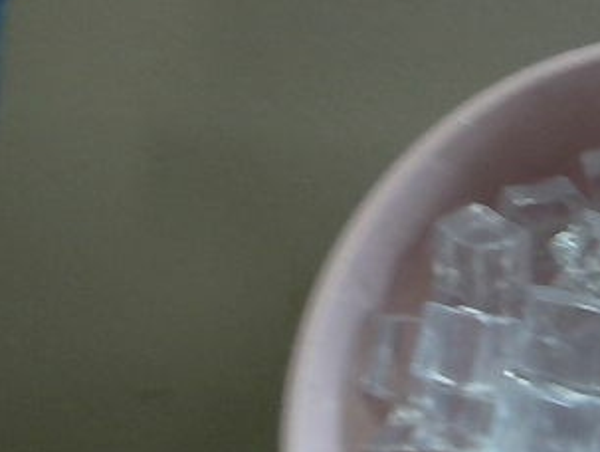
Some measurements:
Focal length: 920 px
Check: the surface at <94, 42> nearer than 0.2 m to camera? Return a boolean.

false

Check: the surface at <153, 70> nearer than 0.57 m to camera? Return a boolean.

true

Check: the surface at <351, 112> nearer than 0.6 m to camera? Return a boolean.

true

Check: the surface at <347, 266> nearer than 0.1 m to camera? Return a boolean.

false

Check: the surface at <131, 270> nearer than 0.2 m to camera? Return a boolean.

false

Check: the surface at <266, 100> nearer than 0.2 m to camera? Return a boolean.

false

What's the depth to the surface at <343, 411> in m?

0.258

